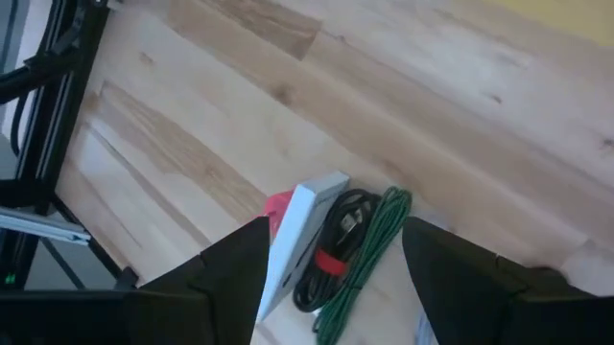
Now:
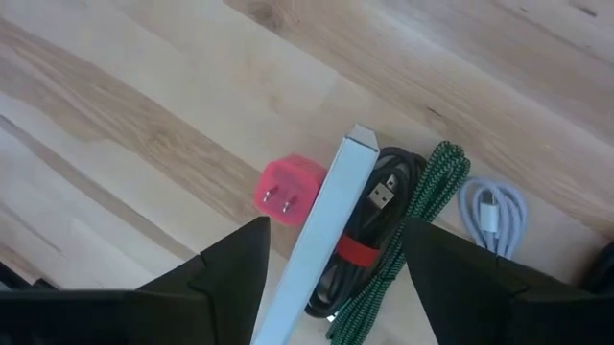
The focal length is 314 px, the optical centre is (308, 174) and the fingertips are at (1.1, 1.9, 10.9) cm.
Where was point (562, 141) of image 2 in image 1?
[483, 190]
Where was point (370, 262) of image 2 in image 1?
[341, 272]
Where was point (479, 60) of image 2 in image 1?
[420, 129]
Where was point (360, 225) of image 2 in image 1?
[333, 243]
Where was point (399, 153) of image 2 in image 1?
[363, 194]
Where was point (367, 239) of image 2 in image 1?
[337, 254]
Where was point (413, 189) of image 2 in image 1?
[369, 219]
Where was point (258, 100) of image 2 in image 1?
[274, 150]
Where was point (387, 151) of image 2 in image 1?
[355, 191]
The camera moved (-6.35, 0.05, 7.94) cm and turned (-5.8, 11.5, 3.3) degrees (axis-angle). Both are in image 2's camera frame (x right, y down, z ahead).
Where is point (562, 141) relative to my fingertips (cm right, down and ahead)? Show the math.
Same point in image 1: (483, 190)
Lens distortion: small
Corrected for the turn = (483, 190) rotated by (5.8, -11.5, -3.3) degrees = (408, 151)
Shift in x = 408 − 562 = -154 px
Pixels from centre = 408 − 308 = 100 px
Depth = (focal length × move right − pixels from centre × move ahead) ÷ shift = (314 × (-6.35) − 100 × 7.94) ÷ (-154) = (-1993.9 − 794) ÷ (-154) = -2787.9 ÷ (-154) = 18.1 cm
Right of the camera ≈ 14.9 cm
Down from the camera ≈ -1.9 cm
Offset = (right, down, depth) − fingertips = (14.9, -1.9, 18.1) − (1.1, 1.9, 10.9) = (13.8, -3.8, 7.2) cm
Would the fingertips close on that exact spot? no
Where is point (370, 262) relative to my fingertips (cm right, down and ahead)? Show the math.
Same point in image 1: (341, 272)
Lens distortion: small
Corrected for the turn = (341, 272) rotated by (5.8, -11.5, -3.3) degrees = (282, 238)
Shift in x = 282 − 370 = -88 px
Pixels from centre = 282 − 308 = -26 px
Depth = (focal length × move right − pixels from centre × move ahead) ÷ shift = (314 × (-6.35) − (-26) × 7.94) ÷ (-88) = (-1993.9 − (-206.44)) ÷ (-88) = -1787.46 ÷ (-88) = 20.3 cm
Right of the camera = (x − centre x) × depth ÷ focal length = (370 − 308) × 20.3 ÷ 314 = 4.0 cm
Down from the camera = (y − centre y) × depth ÷ focal length = (262 − 174) × 20.3 ÷ 314 = 5.7 cm
Offset = (right, down, depth) − fingertips = (4.0, 5.7, 20.3) − (1.1, 1.9, 10.9) = (2.9, 3.8, 9.4) cm
Would the fingertips close on that exact spot? no
